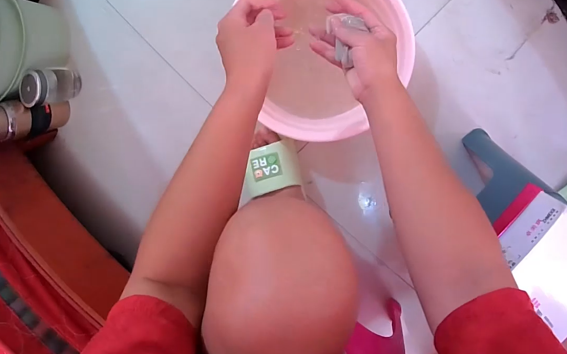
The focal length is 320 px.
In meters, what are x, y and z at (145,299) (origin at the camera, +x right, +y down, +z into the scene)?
(-0.116, 0.104, 0.239)

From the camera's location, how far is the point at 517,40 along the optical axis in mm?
553

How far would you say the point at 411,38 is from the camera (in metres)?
0.482

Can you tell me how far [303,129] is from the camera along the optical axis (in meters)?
0.556

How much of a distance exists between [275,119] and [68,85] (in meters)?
0.525

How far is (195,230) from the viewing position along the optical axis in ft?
0.941

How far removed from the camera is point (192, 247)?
28.2 centimetres

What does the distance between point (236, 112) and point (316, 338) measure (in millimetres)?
205

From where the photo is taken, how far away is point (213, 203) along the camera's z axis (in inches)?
11.64

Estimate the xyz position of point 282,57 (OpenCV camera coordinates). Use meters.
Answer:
(-0.004, -0.224, 0.576)

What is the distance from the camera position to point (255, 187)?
59.9 centimetres

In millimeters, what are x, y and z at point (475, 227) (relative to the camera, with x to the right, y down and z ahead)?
(160, 46, 235)

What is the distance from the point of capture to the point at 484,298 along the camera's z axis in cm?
19.8

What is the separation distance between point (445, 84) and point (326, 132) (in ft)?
0.964

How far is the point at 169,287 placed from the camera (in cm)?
26.7
